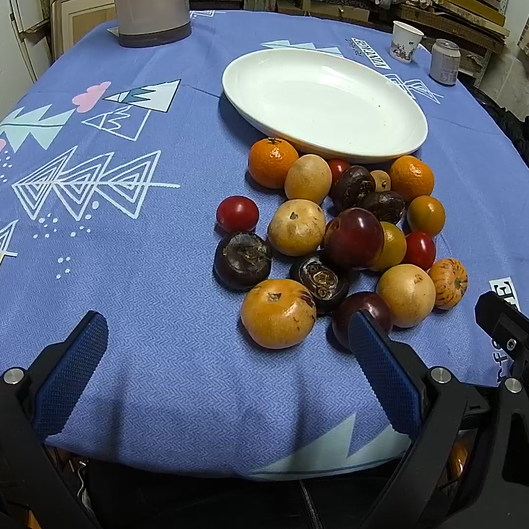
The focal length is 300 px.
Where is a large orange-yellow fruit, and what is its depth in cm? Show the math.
Location: (277, 310)
Edges: (240, 314), (315, 314)
Apparent span = 315 - 240 = 75 px
True span ≈ 4.3 cm
Depth = focal length · true span / apparent span = 300 · 4.3 / 75 = 17.2 cm
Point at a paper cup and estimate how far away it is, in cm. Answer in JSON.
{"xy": [407, 38], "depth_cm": 45.3}
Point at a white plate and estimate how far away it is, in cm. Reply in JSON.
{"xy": [329, 104], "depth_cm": 34.5}
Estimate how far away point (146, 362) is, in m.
0.172
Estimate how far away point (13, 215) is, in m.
0.241
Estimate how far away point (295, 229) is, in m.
0.202
